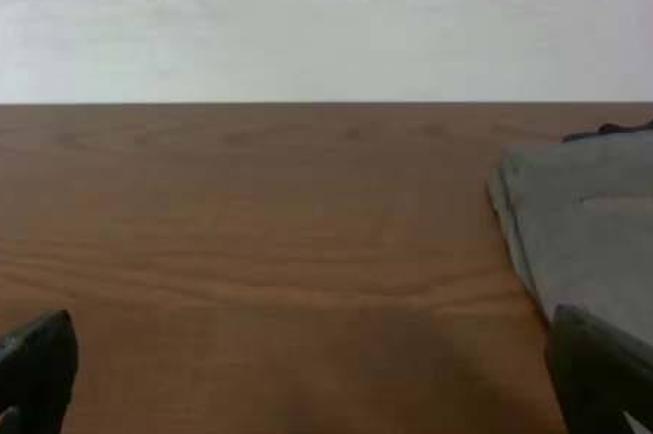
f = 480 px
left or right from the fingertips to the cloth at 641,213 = Right.
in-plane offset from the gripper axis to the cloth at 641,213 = 0.224 m to the right, 0.087 m down.
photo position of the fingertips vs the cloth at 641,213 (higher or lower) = Lower.
